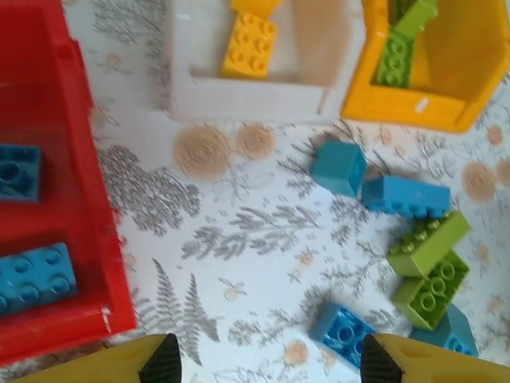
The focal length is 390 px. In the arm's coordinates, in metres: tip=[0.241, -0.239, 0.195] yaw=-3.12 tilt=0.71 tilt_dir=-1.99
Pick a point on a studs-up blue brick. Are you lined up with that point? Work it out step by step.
Studs-up blue brick: at (1, 287)
Where the gripper would land if lowered vertically: (178, 308)
Offset right in the image: about -0.100 m
Offset up in the image: about 0.016 m
Image right, in the arm's axes = (cos(yaw), sin(yaw)) = (cos(-3.12), sin(-3.12)) = (-1.000, -0.022)
Image up, in the arm's axes = (-sin(yaw), cos(yaw)) = (0.022, -1.000)
Move = offset right * image right + offset up * image up = -0.100 * (-1.000, -0.022) + 0.016 * (0.022, -1.000) = (0.100, -0.014) m
New position = tip + move = (0.241, -0.239) + (0.100, -0.014) = (0.341, -0.253) m
Distance to move = sqrt(0.100^2 + (-0.014)^2) = 0.101 m
Lined up (within 0.02 m)? 0.101 >= 0.02, so no
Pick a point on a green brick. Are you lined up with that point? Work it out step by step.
Green brick: at (434, 237)
Where the gripper would land if lowered vertically: (178, 308)
Offset right in the image: about 0.189 m
Offset up in the image: about 0.048 m
Image right, in the arm's axes = (cos(yaw), sin(yaw)) = (cos(-3.12), sin(-3.12)) = (-1.000, -0.022)
Image up, in the arm's axes = (-sin(yaw), cos(yaw)) = (0.022, -1.000)
Move = offset right * image right + offset up * image up = 0.189 * (-1.000, -0.022) + 0.048 * (0.022, -1.000) = (-0.188, -0.052) m
New position = tip + move = (0.241, -0.239) + (-0.188, -0.052) = (0.053, -0.291) m
Distance to move = sqrt((-0.188)^2 + (-0.052)^2) = 0.195 m
Lined up (within 0.02 m)? 0.195 >= 0.02, so no
